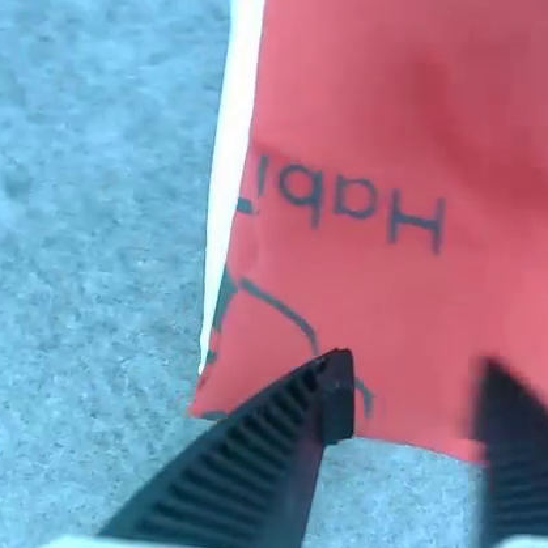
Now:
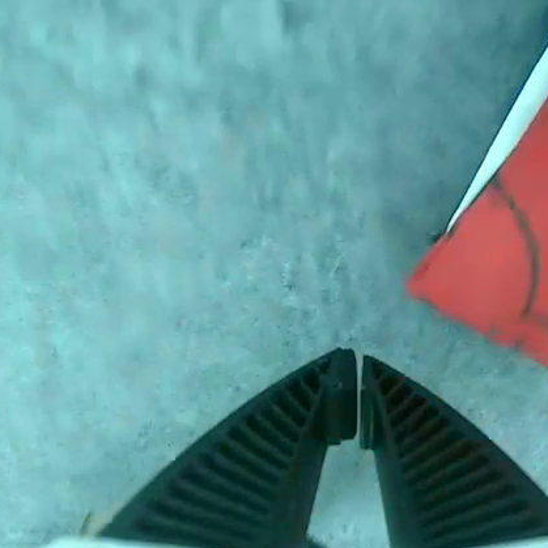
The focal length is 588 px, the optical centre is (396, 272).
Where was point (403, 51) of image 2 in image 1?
[115, 188]
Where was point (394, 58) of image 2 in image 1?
[109, 195]
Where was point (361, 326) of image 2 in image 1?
[169, 433]
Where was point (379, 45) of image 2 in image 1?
[94, 188]
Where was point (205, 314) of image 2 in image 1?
[29, 459]
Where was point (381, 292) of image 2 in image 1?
[175, 396]
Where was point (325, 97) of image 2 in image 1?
[65, 241]
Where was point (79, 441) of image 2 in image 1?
out of view
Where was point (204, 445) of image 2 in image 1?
on the gripper
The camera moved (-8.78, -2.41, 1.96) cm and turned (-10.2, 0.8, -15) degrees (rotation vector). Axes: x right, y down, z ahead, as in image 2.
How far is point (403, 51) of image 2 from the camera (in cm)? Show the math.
Same point in image 1: (115, 188)
Lens distortion: small
With the camera's turn undone = (115, 188) rotated by (10.2, -0.8, 15) degrees = (137, 0)
Parallax in x = 137 − 403 = -266 px
Pixels from centre = 137 − 396 = -259 px
Depth = (focal length × move right − pixels from centre × move ahead) / parallax = (588 × (-8.78) − (-259) × 1.96) / (-266) = (-5162.64 − (-507.64)) / (-266) = -4655 / (-266) = 17.5 cm
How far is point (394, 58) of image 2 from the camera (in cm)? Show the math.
Same point in image 1: (109, 195)
Lens distortion: small
With the camera's turn undone = (109, 195) rotated by (10.2, -0.8, 15) degrees = (129, 6)
Parallax in x = 129 − 394 = -265 px
Pixels from centre = 129 − 396 = -267 px
Depth = (focal length × move right − pixels from centre × move ahead) / parallax = (588 × (-8.78) − (-267) × 1.96) / (-265) = (-5162.64 − (-523.32)) / (-265) = -4639.32 / (-265) = 17.5 cm
